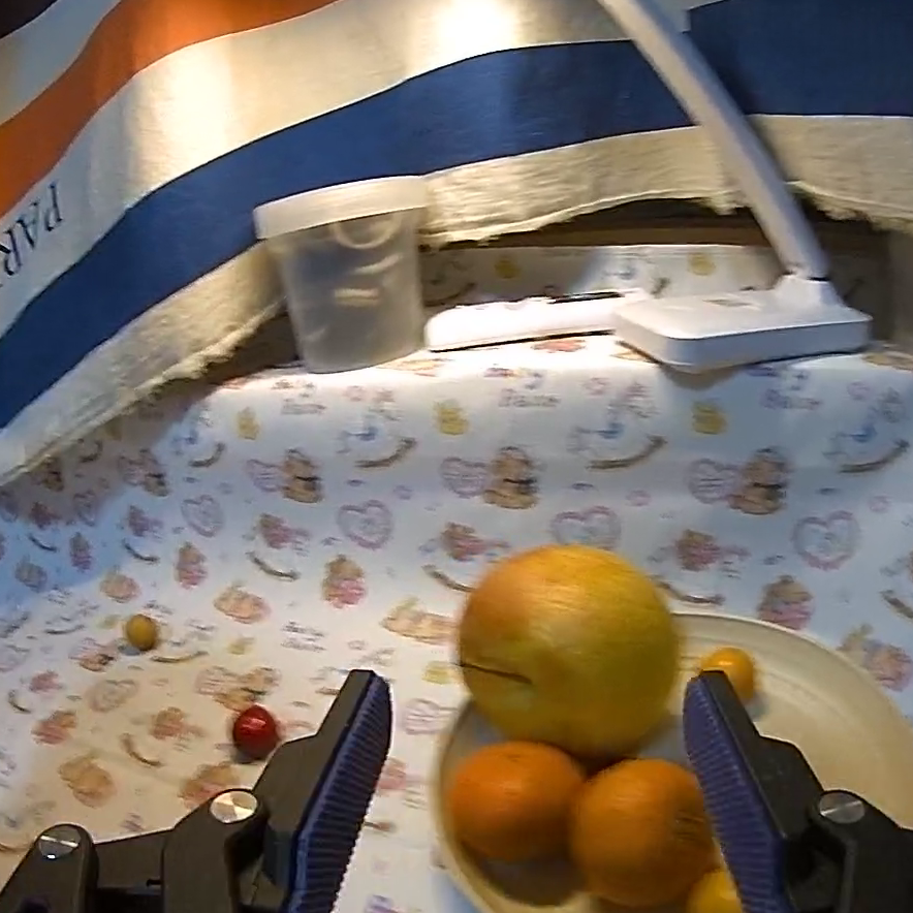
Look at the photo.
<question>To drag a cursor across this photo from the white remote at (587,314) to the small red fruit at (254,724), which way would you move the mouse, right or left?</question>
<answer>left</answer>
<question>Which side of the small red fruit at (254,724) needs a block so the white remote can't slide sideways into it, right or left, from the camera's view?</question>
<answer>right</answer>
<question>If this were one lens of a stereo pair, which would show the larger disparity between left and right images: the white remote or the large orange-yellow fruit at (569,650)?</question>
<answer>the large orange-yellow fruit</answer>
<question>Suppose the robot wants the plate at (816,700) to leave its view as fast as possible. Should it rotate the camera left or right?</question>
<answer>left</answer>
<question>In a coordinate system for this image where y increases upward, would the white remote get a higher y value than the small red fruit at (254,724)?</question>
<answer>yes</answer>
